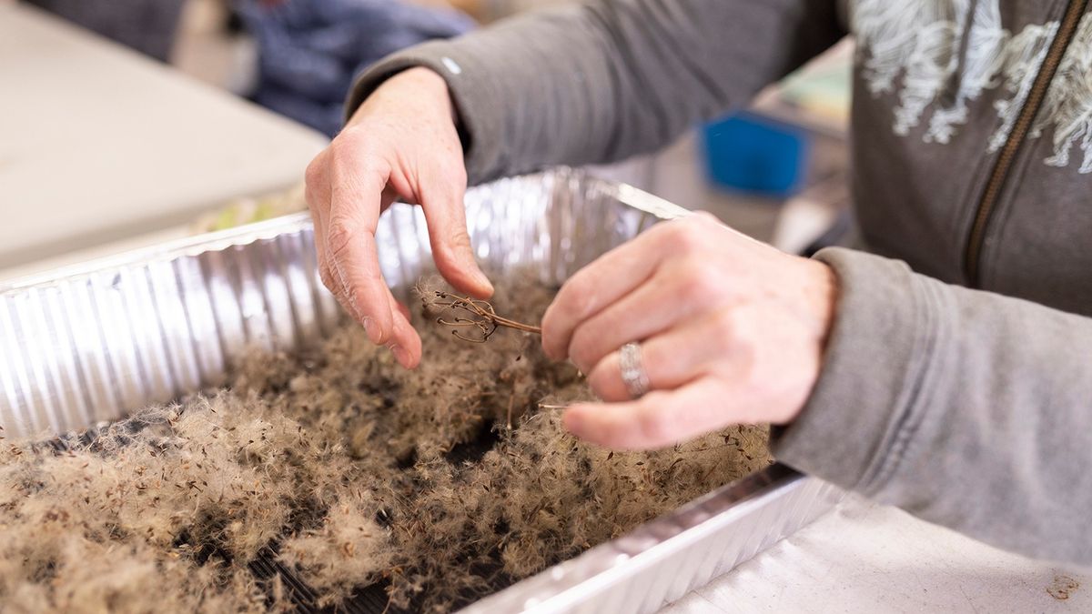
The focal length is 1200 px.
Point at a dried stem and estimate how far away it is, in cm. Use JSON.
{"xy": [473, 317], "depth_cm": 56.1}
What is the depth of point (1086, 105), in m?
0.52
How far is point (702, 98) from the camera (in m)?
0.69
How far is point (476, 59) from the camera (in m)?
0.59
